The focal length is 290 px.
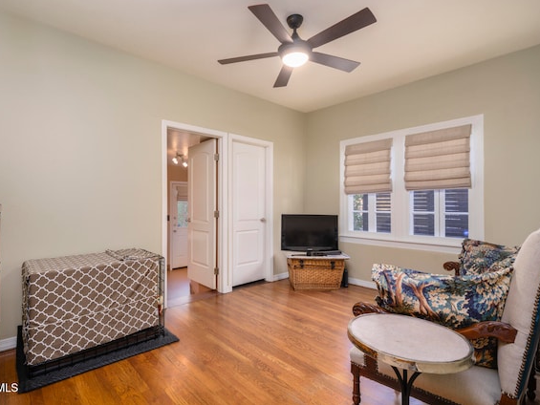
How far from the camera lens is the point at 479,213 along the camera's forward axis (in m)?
3.42

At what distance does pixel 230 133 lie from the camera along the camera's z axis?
157 inches

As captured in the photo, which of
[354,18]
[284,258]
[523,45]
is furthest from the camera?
[284,258]

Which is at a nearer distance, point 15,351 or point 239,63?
point 15,351

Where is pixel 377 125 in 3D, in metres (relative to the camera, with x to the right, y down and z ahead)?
(1.53, -1.11, 4.25)

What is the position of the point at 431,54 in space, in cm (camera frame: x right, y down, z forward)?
(172, -158, 319)

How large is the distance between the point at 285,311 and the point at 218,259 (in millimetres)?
1216

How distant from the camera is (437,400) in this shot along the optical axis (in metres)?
1.36

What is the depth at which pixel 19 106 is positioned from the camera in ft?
7.76

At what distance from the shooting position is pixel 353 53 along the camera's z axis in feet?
10.3

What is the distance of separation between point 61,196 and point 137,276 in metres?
1.05

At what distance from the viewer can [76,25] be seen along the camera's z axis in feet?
8.30

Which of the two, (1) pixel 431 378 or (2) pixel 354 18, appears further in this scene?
(2) pixel 354 18

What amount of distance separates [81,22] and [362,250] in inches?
168

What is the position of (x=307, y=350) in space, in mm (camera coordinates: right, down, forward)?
(304, 1219, 2417)

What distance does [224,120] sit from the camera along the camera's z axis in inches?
154

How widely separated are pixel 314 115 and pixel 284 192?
1.46 m

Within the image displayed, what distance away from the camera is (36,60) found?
2456 mm

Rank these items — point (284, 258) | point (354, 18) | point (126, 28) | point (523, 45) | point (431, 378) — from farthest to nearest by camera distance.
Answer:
point (284, 258)
point (523, 45)
point (126, 28)
point (354, 18)
point (431, 378)

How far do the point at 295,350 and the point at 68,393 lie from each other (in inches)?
64.0

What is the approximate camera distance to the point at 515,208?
10.5 feet

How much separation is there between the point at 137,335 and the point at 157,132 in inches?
82.7

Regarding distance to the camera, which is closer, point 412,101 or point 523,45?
point 523,45
